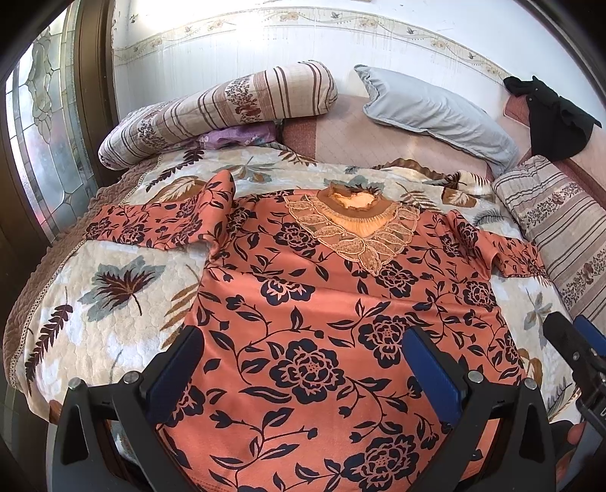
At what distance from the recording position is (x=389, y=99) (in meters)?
0.468

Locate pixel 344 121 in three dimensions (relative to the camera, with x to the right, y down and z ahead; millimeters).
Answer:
(121, -398, 579)

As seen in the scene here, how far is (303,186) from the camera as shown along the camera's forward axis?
0.507 m

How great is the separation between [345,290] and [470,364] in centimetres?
20.5

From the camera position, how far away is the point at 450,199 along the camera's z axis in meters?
0.552

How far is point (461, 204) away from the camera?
1.803 feet

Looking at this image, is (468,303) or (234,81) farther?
(234,81)

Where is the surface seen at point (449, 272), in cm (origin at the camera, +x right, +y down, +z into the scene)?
(25.7, 2.2, 34.9)

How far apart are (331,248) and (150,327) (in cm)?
28.8

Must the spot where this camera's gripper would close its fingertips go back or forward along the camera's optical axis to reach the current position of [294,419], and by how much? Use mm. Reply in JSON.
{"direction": "forward", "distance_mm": 53}

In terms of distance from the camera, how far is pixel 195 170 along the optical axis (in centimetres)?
53.4

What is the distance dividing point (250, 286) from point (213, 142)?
1.524 feet

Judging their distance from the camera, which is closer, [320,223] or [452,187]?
[320,223]

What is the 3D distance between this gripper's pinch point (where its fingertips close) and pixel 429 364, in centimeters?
7.5

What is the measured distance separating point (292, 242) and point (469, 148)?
642 mm

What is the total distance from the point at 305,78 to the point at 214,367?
56.6 cm

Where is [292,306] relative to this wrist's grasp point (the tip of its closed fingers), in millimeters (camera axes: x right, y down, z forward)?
(-11, 22, 147)

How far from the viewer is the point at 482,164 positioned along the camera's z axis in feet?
1.872

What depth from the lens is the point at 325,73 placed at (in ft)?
1.360

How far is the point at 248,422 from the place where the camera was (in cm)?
17.8

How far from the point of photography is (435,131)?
515mm

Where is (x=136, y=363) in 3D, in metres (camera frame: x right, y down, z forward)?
(-0.194, 0.122, 0.201)

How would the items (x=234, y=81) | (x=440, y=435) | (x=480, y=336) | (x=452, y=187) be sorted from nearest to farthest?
(x=440, y=435) < (x=480, y=336) < (x=234, y=81) < (x=452, y=187)

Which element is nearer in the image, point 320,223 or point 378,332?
point 378,332

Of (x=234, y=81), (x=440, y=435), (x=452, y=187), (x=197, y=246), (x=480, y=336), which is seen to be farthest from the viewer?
(x=452, y=187)

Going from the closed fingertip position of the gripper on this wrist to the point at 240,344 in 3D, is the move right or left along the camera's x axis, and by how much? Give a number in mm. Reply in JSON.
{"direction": "left", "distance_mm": 67}

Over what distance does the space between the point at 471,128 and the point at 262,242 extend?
2.230 feet
